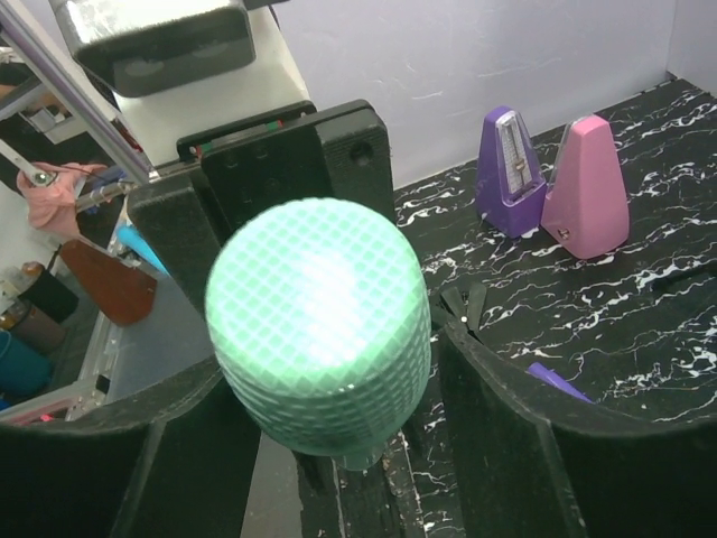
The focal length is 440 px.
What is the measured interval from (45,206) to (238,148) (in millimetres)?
1431

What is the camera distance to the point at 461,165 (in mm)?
903

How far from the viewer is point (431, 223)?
82.4cm

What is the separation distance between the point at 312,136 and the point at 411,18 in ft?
2.360

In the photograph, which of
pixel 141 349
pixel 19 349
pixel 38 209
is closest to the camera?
pixel 141 349

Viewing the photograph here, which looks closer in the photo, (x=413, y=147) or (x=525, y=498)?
(x=525, y=498)

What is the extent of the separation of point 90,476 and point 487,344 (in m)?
0.623

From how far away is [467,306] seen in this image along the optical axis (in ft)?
2.182

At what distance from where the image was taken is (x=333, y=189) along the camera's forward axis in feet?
0.476

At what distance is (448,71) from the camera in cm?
81.6

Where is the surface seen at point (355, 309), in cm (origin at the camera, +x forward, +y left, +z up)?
(6.9, 0.1, -0.6)

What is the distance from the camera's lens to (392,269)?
73 millimetres

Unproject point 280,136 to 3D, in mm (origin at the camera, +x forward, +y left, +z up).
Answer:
(143, 25, 45)

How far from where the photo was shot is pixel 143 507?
0.062m

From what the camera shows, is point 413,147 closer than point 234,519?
No

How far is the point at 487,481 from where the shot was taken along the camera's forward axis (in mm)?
86

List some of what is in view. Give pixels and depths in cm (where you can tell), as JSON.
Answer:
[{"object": "plain purple microphone", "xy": [557, 385]}, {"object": "desk", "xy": [627, 319], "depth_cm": 58.2}]

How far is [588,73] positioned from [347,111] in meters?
0.921
